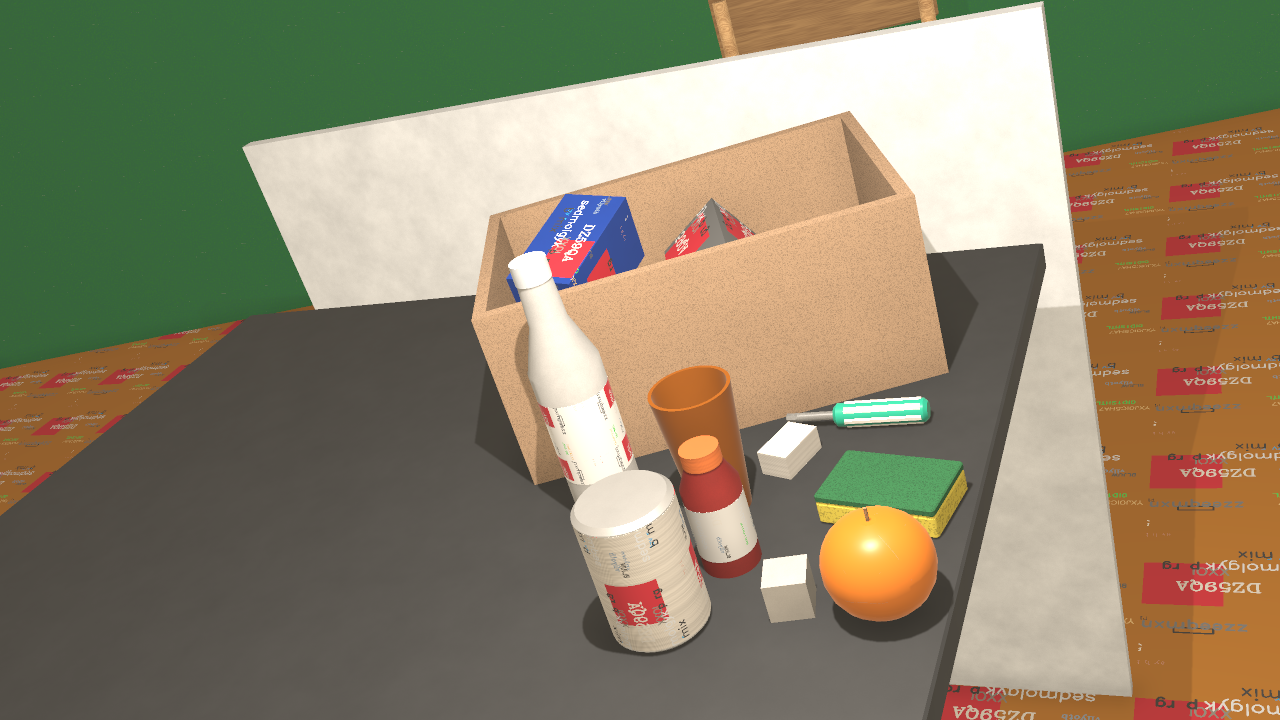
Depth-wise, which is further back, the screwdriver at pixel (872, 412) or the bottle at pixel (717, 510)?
Ranking the screwdriver at pixel (872, 412) and the bottle at pixel (717, 510) by depth, the farther comes out as the screwdriver.
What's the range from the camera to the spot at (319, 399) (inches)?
The z-distance from the camera to the spot at (319, 399) is 55.0 inches.
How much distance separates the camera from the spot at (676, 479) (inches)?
The estimated depth of the spot at (676, 479) from the camera is 40.9 inches.
